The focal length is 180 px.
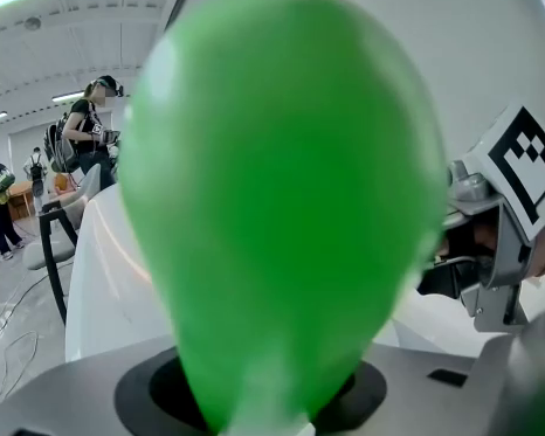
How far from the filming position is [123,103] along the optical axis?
330.1cm

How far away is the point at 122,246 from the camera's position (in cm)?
62.1

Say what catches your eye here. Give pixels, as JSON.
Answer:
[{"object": "bottle", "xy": [280, 202]}]

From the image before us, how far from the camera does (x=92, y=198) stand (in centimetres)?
55.6

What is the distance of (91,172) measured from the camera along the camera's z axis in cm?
62.4

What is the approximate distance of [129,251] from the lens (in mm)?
645

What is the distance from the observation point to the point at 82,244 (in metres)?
0.309

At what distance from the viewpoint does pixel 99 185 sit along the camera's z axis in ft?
2.225

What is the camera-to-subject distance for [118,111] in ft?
10.807
